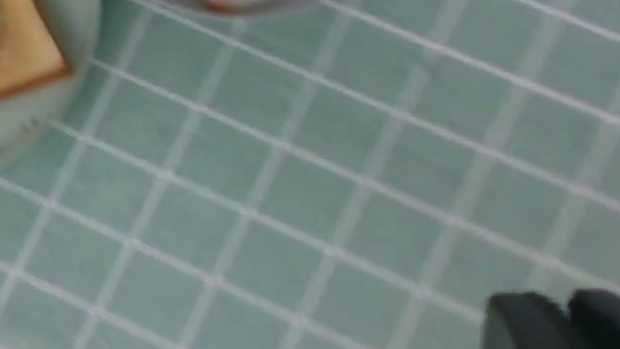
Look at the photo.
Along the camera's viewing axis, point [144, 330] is 421 millimetres out.
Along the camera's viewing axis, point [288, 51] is 436 millimetres out.
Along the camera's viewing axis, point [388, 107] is 434 millimetres out.
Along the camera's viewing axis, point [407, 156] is 432 millimetres out.
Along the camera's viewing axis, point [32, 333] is 420 millimetres out.
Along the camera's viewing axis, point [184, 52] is 435 millimetres out.
